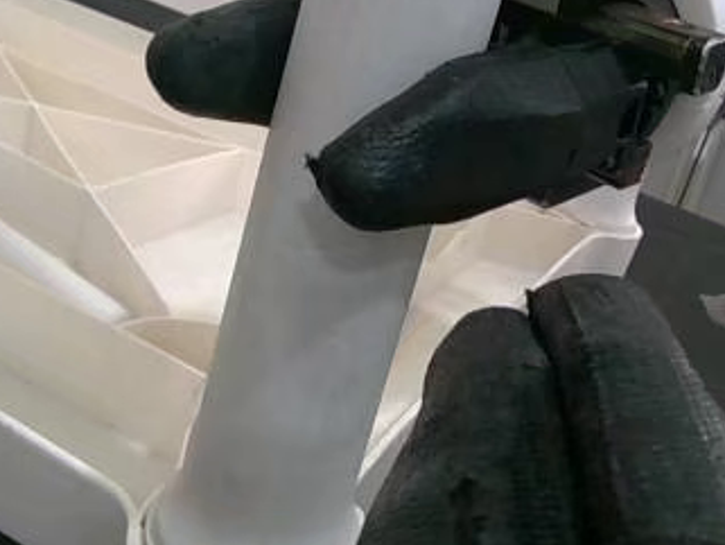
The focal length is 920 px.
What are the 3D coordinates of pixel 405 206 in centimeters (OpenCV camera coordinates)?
(0.7, -1.0, 14.4)

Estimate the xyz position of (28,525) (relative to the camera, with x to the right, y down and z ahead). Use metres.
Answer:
(-0.082, 0.062, 0.241)

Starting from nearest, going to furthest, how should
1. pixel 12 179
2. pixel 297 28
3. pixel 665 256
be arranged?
1. pixel 297 28
2. pixel 12 179
3. pixel 665 256

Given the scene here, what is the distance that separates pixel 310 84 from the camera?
16.1cm

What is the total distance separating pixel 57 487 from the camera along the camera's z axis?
0.754 feet

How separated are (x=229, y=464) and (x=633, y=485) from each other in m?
0.14

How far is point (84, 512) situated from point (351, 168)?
0.425 ft

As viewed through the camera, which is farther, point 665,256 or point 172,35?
point 665,256

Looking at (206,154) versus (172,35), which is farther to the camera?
(206,154)

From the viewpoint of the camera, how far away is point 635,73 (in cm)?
18.1

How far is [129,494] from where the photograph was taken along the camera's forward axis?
9.13 inches

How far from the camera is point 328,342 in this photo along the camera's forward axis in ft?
0.59

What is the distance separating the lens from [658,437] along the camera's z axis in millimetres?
65

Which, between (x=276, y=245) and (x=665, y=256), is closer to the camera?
(x=276, y=245)

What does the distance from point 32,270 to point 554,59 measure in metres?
0.20

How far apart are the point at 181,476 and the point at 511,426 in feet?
0.49

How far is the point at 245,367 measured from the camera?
187mm

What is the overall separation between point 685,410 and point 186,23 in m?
0.13

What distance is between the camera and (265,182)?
0.572ft

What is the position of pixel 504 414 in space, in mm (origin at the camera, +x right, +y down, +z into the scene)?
(11, 11, 72)

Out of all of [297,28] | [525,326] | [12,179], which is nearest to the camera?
[525,326]

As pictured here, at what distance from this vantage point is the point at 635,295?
3.45 inches

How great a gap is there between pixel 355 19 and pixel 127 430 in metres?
0.14
